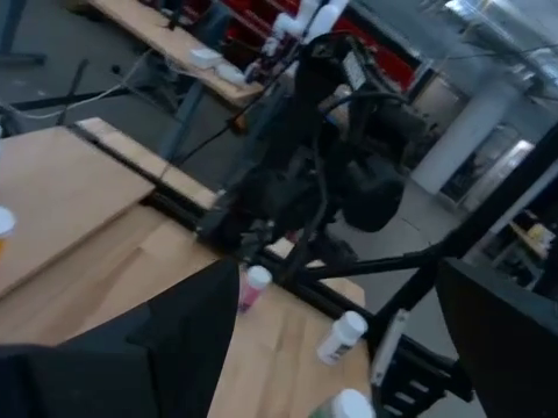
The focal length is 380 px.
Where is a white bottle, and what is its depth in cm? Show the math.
Position in the image: (350, 325)
Edges: (320, 357), (360, 317)
Apparent span = sqrt((360 - 320)^2 + (357 - 317)^2) = 57 px
Actual span: about 10.1 cm
Distance from the camera = focal length * actual span / apparent span = 380 * 10.1 / 57 = 67.3 cm
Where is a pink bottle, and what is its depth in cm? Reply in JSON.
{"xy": [257, 279], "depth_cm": 60.5}
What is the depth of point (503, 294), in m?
0.081
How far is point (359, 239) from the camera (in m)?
3.630
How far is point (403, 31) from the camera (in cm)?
442.1
